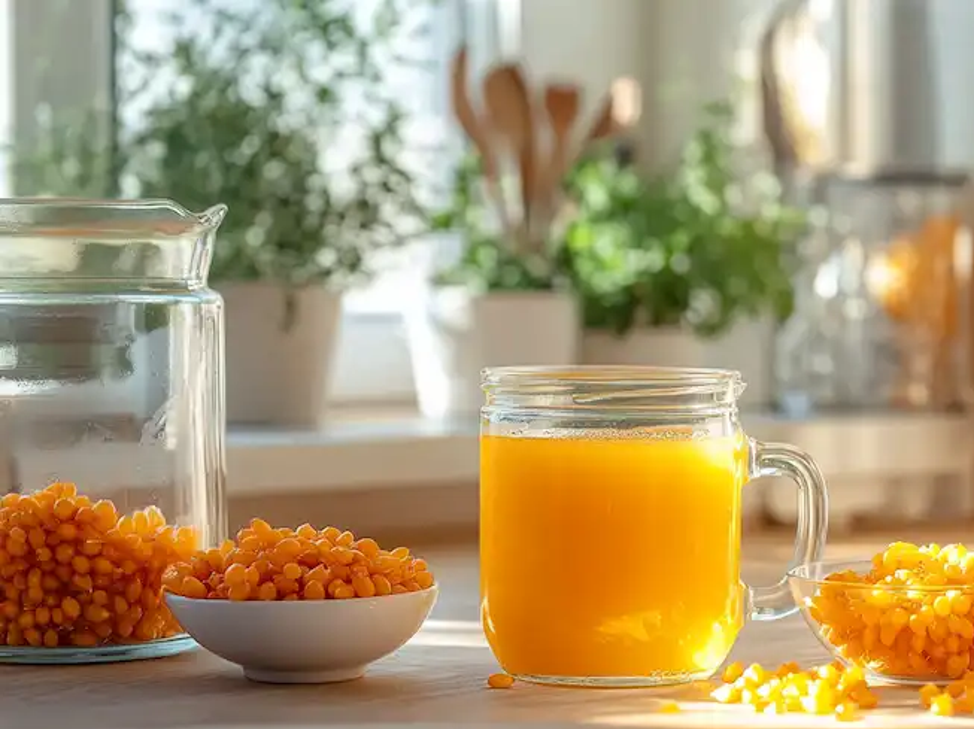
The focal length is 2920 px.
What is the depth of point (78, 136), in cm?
177.4
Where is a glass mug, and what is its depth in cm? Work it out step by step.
Pixel: (624, 522)
Endpoints: (615, 686), (630, 367)
Size in the image = √((630 - 615)² + (686 - 367)²) = 319 px
Real size ≈ 12.4 cm
Depth = focal length × real size / size in the image = 2920 × 12.4 / 319 = 113.5 cm
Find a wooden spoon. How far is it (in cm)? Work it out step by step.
Pixel: (476, 134)
Endpoints: (454, 54), (507, 230)
Size in the image = √((507 - 454)² + (230 - 54)²) = 184 px
Real size ≈ 12.1 cm
Depth = focal length × real size / size in the image = 2920 × 12.1 / 184 = 192.0 cm
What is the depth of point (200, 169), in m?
1.740
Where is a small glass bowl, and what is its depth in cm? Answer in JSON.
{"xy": [928, 611], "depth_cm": 113.6}
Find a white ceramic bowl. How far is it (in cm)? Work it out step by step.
Pixel: (305, 632)
Endpoints: (191, 635), (421, 626)
Size in the image = √((421 - 191)² + (635 - 626)²) = 230 px
Real size ≈ 8.9 cm
Depth = focal length × real size / size in the image = 2920 × 8.9 / 230 = 113.0 cm
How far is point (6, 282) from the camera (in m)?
1.197
